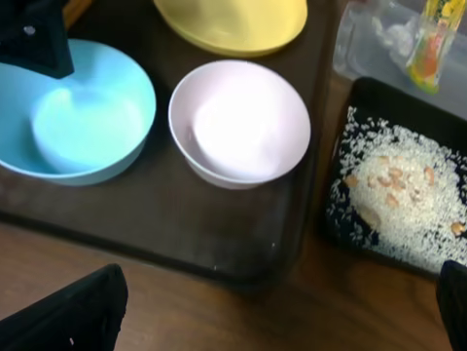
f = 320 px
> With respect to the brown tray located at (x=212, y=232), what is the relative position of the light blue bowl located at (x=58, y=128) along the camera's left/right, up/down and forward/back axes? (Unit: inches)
5.1 inches left, then 3.5 inches up, then 0.1 inches back.
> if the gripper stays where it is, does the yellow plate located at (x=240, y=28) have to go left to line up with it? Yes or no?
No.
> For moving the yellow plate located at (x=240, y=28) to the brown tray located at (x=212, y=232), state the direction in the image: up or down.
Down.
